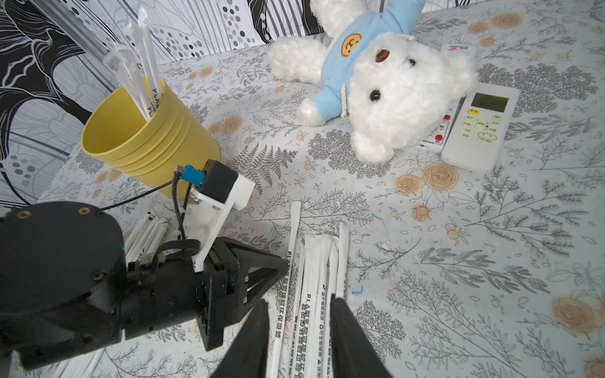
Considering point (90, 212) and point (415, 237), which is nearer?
point (90, 212)

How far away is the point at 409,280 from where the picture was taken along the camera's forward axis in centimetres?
23.5

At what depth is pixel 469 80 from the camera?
23.3 centimetres

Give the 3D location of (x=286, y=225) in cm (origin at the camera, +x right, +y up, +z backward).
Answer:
(-1.9, -4.8, -30.2)

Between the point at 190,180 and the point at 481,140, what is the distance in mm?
334

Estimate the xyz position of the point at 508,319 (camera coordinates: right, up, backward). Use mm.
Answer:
(198, -115, -200)

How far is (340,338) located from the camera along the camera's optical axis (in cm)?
7.2

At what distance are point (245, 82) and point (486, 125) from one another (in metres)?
0.439

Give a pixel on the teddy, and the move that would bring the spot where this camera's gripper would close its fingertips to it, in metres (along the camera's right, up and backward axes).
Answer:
(393, 92), offset (0.103, 0.151, -0.139)

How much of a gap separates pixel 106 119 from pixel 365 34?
34.9 cm

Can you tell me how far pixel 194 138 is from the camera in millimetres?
276

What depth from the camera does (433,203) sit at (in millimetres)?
262

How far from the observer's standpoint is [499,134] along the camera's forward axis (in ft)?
0.846

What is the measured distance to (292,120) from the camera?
15.21 inches

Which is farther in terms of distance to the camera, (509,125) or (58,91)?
(58,91)

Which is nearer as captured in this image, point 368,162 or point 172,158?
point 172,158

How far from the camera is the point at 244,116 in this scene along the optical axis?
0.428 m

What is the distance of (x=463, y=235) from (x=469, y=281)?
1.81 inches
